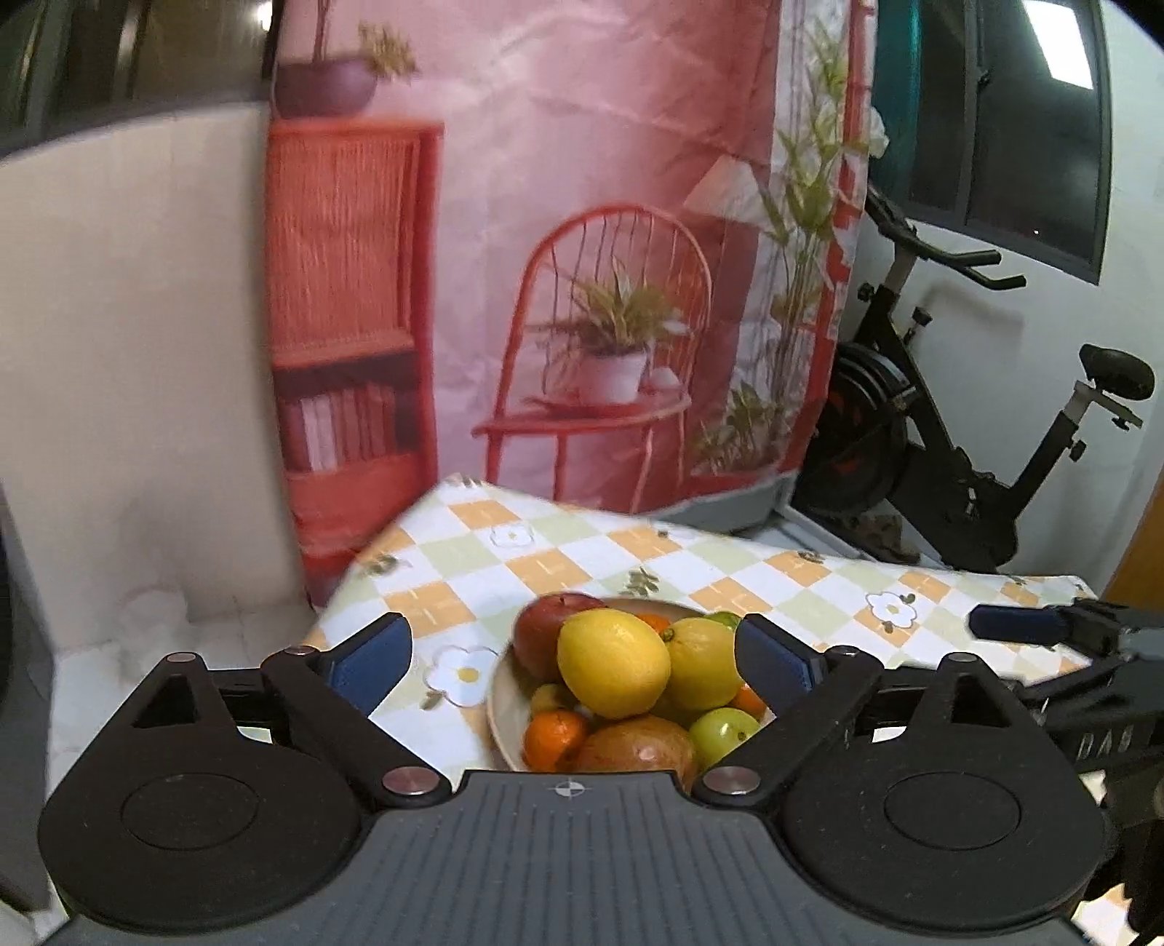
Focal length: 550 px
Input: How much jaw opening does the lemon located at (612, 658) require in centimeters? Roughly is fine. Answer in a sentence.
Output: Width-wise, the lemon located at (612, 658) comes in at 6 centimetres.
